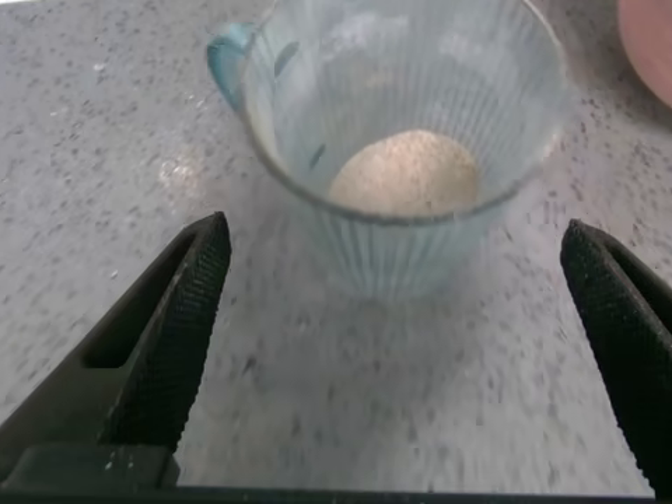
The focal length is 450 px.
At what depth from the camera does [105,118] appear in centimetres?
25.3

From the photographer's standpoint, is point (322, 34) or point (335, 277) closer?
point (322, 34)

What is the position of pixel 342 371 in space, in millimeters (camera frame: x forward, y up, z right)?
(195, -51, 3)

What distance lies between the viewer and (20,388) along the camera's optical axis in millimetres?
204

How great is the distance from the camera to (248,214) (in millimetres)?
225

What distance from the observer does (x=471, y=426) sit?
7.19 inches

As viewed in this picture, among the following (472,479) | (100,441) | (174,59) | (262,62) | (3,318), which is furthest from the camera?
(174,59)

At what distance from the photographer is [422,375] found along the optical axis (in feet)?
0.628

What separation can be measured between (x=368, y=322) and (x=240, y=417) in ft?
0.222

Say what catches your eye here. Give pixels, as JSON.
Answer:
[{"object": "cup", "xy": [405, 167]}]

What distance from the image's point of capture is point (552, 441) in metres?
0.178

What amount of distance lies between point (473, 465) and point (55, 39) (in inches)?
12.73

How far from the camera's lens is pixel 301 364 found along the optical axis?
197 mm

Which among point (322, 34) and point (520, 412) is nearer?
point (322, 34)

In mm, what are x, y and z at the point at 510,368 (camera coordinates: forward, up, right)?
(189, -50, 74)

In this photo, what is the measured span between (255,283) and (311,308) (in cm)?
2.9

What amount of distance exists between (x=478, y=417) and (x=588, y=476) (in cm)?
4.7

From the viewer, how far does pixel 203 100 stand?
0.252m
